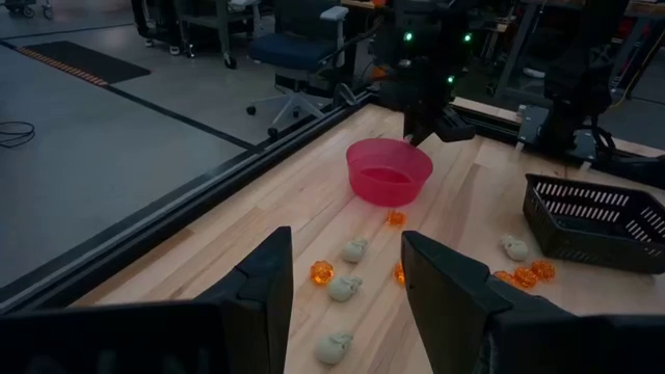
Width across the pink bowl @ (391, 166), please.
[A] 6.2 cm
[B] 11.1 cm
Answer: [B]
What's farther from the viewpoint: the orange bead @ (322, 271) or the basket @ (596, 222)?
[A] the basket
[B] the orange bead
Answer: [A]
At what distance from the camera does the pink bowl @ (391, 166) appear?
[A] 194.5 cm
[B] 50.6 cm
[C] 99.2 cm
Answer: [B]
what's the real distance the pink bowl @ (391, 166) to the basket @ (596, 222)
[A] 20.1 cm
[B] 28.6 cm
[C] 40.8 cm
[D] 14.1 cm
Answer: [B]
